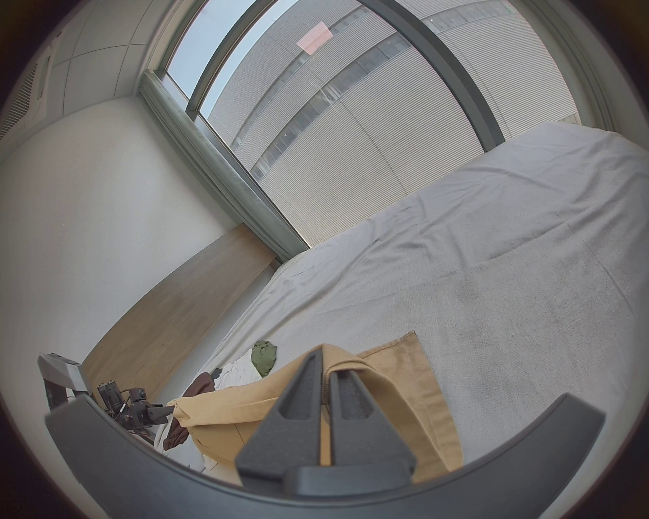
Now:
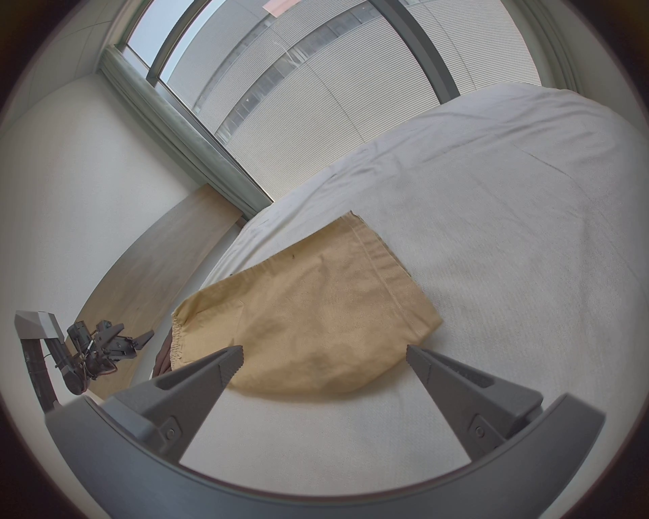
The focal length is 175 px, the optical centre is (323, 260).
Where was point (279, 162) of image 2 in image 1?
[315, 208]
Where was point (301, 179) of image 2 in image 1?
[337, 227]
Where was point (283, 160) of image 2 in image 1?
[320, 206]
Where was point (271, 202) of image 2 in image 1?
[306, 247]
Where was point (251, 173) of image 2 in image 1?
[287, 216]
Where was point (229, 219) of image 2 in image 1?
[263, 261]
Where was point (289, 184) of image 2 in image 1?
[325, 231]
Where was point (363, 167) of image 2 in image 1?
[412, 239]
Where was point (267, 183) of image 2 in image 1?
[303, 228]
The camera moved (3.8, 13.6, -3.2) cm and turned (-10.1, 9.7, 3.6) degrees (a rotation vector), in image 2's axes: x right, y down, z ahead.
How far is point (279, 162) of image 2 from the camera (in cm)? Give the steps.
Match in image 1: (315, 208)
Lens distortion: too large to triangulate
Depth by eye ≈ 112.2 cm
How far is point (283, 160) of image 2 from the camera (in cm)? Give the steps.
Match in image 1: (320, 206)
Lens distortion: too large to triangulate
Depth by eye ≈ 110.4 cm
